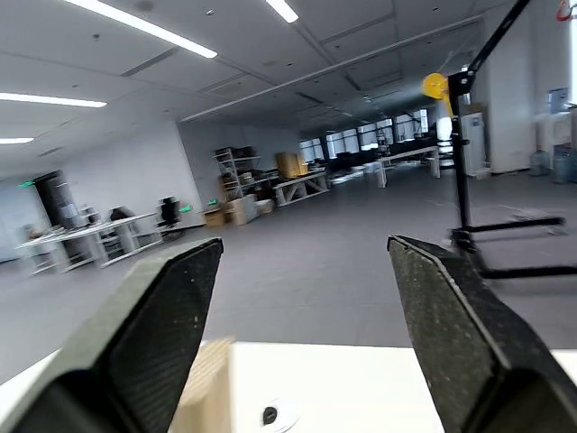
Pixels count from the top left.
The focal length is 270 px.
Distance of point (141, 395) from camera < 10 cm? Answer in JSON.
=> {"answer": true}
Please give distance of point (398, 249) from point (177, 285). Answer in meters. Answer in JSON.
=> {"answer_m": 0.070}
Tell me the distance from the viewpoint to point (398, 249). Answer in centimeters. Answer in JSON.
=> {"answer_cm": 9.4}
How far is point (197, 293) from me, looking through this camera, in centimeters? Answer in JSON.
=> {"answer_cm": 8.1}
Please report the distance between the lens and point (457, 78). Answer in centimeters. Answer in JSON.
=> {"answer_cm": 164.2}
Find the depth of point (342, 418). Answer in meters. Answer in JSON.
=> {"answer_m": 0.330}
